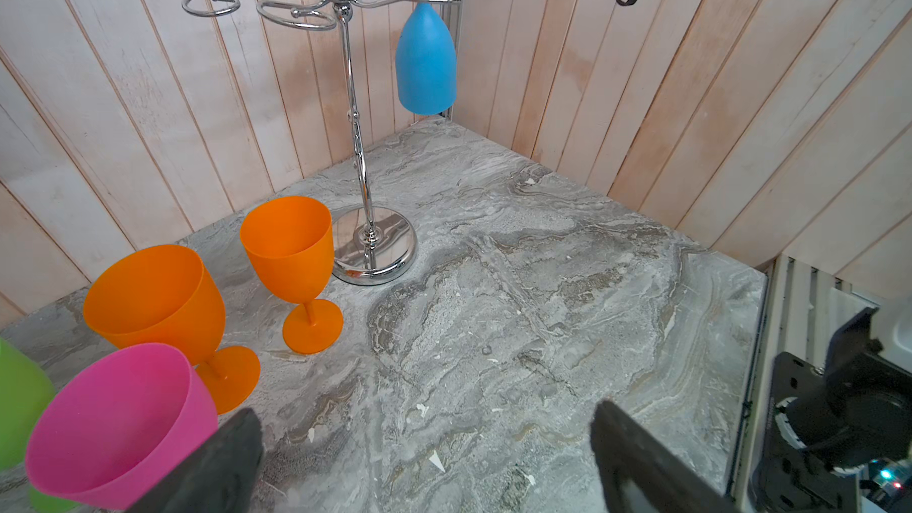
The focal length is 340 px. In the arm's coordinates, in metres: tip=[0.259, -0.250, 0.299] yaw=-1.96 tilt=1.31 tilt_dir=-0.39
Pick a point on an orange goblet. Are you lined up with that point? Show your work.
Orange goblet: pixel (285, 230)
Where the gripper would land if it went straight down: below the picture
Error right in the picture ≈ -0.144 m
Error up in the picture ≈ 0.237 m
Picture right, in the arm's axes = (cos(yaw), sin(yaw)) = (cos(-1.96), sin(-1.96)) = (-0.379, -0.925)
Picture up, in the arm's axes = (-sin(yaw), cos(yaw)) = (0.925, -0.379)
Move = error right × picture right + error up × picture up = -0.144 × (-0.379, -0.925) + 0.237 × (0.925, -0.379) = (0.274, 0.043) m
New position = tip + move = (0.259, -0.250) + (0.274, 0.043) = (0.533, -0.207) m
Length of the move = √(0.274² + 0.043²) = 0.277 m
Lined up (within 0.02 m)? 0.277 ≥ 0.02, so no
